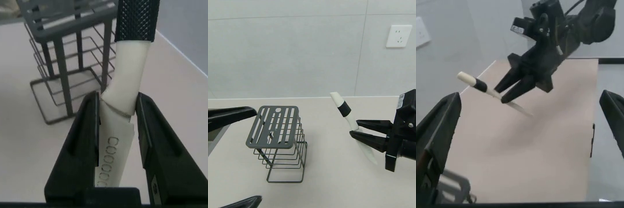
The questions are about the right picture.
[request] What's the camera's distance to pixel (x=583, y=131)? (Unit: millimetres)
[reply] 583 millimetres
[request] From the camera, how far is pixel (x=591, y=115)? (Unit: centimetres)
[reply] 63.9 centimetres
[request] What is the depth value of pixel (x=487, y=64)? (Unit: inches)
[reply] 44.4 inches
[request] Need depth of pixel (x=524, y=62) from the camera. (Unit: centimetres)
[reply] 43.2 centimetres
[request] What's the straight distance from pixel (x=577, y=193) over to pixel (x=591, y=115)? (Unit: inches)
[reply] 11.5 inches
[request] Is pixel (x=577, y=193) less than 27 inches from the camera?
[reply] yes
